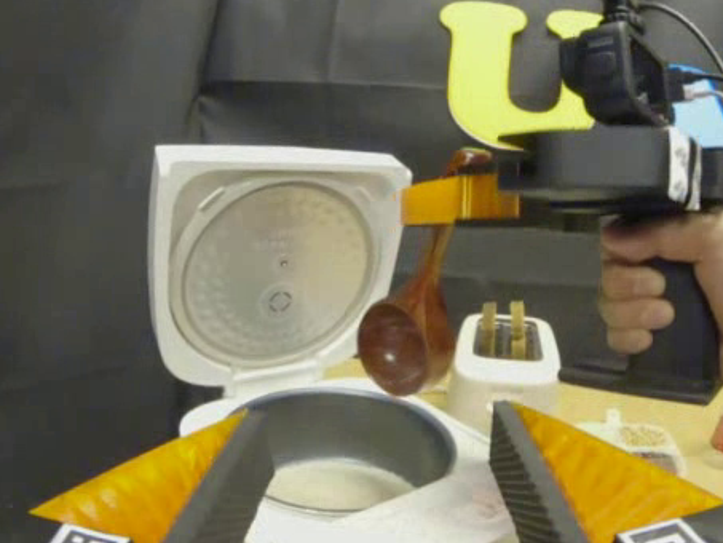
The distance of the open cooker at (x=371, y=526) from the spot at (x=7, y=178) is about 773 mm.
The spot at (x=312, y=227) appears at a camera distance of 471 mm.
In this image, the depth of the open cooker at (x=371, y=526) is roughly 294 mm.
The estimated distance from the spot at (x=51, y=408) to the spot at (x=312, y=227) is 721 mm.
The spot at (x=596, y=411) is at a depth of 750 mm.
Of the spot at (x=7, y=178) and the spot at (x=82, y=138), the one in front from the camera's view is the spot at (x=7, y=178).
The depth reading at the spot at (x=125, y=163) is 882 mm.
